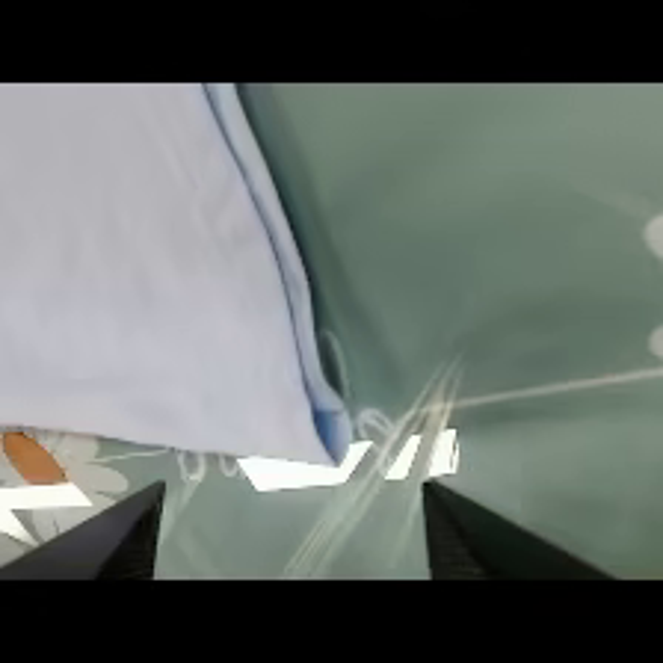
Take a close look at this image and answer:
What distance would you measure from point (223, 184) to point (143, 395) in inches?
3.95

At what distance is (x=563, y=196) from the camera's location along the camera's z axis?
13.7cm

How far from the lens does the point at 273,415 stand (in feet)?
0.717

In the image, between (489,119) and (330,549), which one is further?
(330,549)

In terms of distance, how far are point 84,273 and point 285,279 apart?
80mm

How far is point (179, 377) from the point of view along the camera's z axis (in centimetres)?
23.3

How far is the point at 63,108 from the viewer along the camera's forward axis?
0.191 m

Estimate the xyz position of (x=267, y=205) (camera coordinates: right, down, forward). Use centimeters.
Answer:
(-0.5, -4.2, 17.3)

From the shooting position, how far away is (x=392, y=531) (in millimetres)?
222

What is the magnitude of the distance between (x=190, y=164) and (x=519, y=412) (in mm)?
106

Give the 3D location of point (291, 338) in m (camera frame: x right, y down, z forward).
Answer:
(0.001, -0.009, 0.195)

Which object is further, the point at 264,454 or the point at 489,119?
the point at 264,454

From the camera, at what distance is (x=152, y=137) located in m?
0.180

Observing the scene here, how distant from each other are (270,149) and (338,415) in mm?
80

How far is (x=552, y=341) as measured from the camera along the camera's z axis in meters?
0.156

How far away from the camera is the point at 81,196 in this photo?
8.16 inches

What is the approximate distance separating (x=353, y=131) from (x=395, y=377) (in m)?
0.067

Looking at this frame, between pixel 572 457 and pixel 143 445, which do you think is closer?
pixel 572 457

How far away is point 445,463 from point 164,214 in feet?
0.352

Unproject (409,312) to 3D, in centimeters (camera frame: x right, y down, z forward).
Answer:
(3.1, -1.4, 17.1)

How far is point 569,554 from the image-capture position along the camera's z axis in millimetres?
144
